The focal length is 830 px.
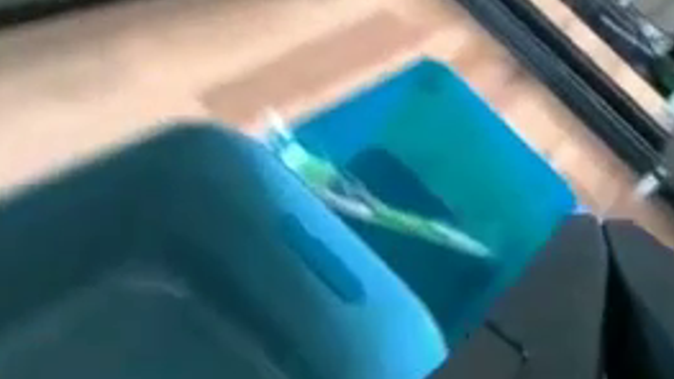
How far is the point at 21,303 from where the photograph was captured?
0.327 meters

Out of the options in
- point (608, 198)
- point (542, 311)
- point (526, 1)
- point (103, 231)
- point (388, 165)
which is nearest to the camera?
point (542, 311)

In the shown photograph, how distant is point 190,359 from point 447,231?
0.524ft

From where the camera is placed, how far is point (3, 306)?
0.319 metres

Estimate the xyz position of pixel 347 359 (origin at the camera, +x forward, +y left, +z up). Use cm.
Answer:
(35.5, -0.6, -7.0)

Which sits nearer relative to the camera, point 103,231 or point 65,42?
point 103,231

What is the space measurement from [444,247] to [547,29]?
35.7 centimetres

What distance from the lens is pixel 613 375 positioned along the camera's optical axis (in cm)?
8.4

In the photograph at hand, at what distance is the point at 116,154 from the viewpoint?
0.310 meters

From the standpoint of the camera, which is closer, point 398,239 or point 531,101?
point 398,239

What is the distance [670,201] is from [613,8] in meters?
2.254

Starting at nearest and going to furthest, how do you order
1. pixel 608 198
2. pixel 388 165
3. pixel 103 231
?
pixel 103 231
pixel 388 165
pixel 608 198

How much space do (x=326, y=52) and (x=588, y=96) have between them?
0.267 metres

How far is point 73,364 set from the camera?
34.0 cm

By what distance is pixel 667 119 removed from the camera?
2.553 ft

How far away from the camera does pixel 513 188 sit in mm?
497

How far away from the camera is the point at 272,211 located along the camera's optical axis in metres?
0.350

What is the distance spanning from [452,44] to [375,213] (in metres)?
0.291

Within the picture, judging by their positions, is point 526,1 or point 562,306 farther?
point 526,1

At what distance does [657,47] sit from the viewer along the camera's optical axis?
2825 mm

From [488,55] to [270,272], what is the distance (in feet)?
1.280

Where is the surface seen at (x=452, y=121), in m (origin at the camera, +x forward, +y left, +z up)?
(0.504, -0.071, 0.041)

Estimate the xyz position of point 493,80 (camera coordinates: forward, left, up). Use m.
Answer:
(0.664, -0.127, 0.088)
